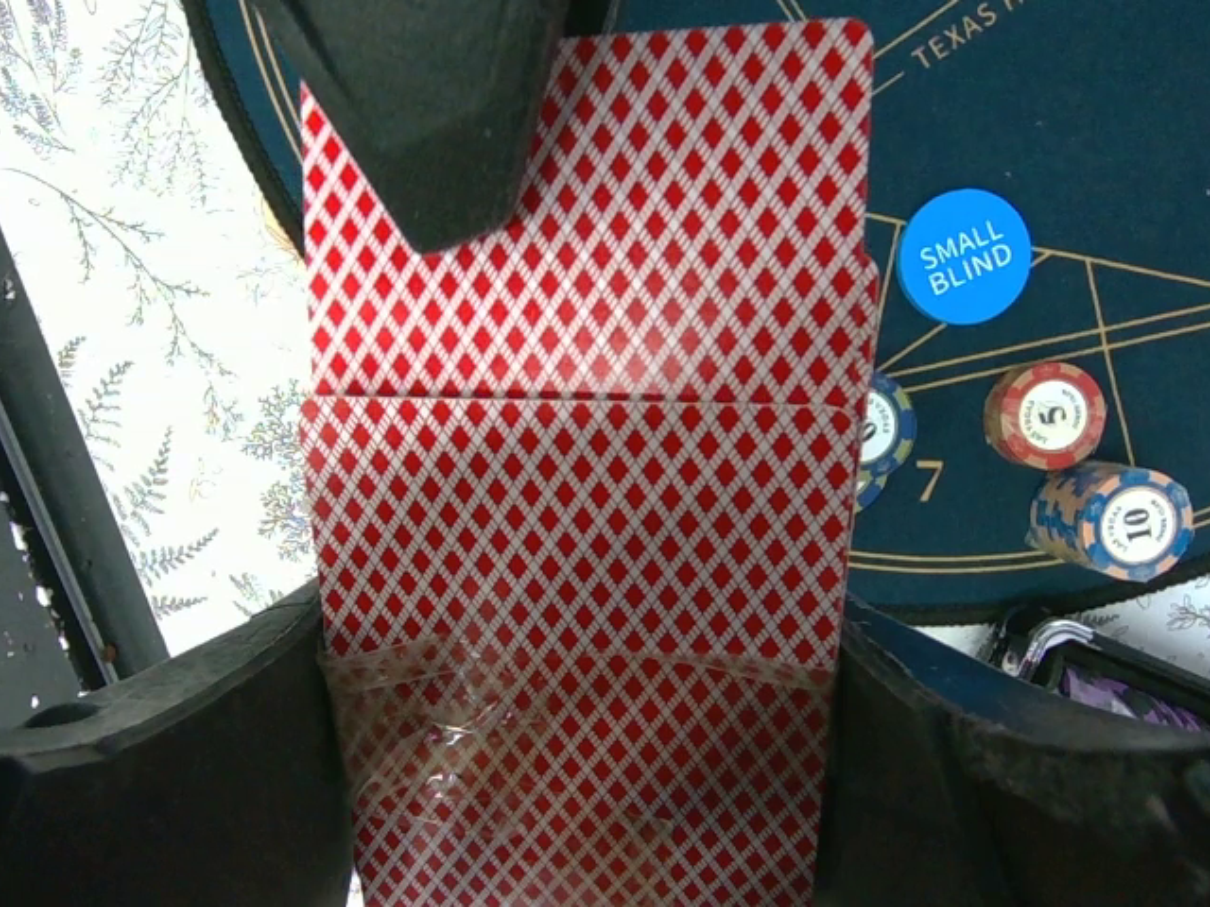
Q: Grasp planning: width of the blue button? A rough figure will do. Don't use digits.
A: fifty-one millimetres
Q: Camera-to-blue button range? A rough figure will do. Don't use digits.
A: three hundred six millimetres
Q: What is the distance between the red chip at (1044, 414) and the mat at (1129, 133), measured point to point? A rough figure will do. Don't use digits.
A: one hundred thirteen millimetres
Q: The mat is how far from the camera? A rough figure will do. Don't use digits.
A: three hundred seven millimetres
